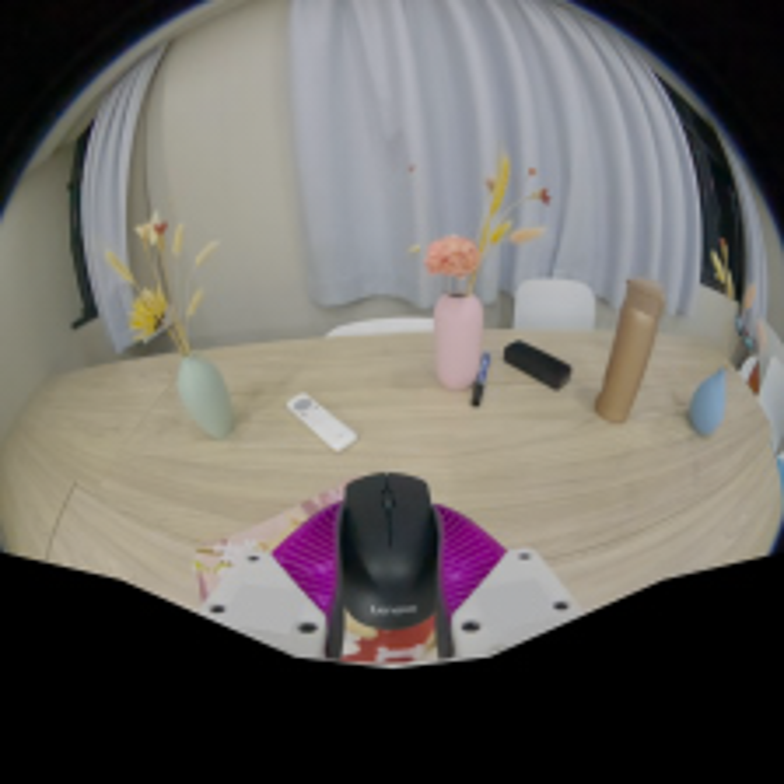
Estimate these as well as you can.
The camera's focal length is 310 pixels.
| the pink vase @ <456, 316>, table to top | 145 millimetres |
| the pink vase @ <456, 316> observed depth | 396 millimetres |
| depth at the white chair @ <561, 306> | 925 millimetres |
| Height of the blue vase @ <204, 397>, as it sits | 130 millimetres |
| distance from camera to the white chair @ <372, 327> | 730 millimetres |
